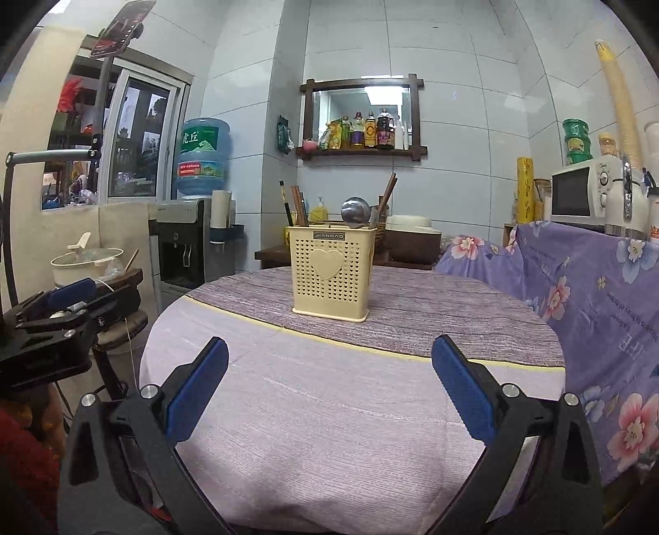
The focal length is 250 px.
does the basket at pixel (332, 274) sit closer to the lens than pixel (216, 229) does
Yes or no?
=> yes
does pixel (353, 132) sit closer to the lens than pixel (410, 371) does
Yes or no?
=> no
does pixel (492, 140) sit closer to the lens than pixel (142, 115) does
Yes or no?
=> no
